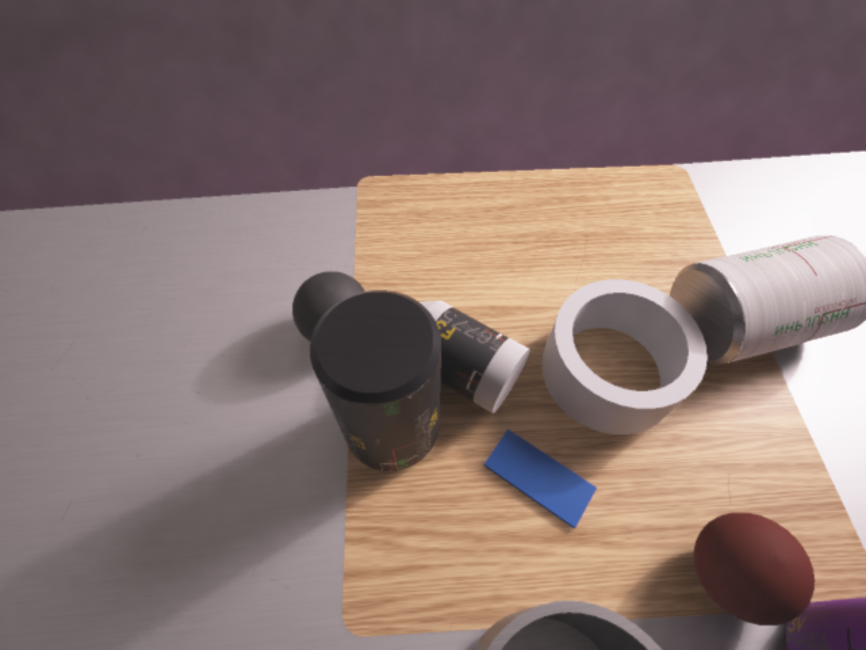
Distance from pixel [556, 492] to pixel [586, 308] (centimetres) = 12.9
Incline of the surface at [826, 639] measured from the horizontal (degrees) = 90
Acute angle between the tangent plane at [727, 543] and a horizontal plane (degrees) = 50
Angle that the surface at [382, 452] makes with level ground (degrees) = 90
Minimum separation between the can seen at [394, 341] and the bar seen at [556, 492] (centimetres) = 3.6
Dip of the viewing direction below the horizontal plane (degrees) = 58
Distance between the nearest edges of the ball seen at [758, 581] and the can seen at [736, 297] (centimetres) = 10.1
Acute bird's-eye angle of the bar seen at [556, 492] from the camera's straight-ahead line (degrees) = 54
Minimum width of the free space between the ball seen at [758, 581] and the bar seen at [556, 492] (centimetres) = 6.1
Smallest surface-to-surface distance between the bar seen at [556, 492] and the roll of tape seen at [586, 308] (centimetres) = 3.5
